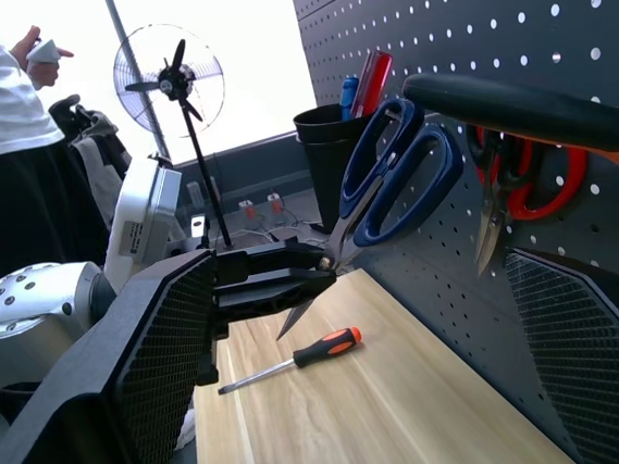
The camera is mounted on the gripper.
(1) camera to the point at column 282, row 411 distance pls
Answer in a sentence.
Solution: The point at column 282, row 411 is at a depth of 46 cm.
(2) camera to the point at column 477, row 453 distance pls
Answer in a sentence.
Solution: The point at column 477, row 453 is at a depth of 35 cm.
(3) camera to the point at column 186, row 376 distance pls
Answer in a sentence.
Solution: The point at column 186, row 376 is at a depth of 8 cm.
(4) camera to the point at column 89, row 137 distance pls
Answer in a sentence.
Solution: The point at column 89, row 137 is at a depth of 136 cm.
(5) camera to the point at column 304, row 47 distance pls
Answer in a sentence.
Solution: The point at column 304, row 47 is at a depth of 63 cm.
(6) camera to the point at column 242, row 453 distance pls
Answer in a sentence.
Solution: The point at column 242, row 453 is at a depth of 42 cm.
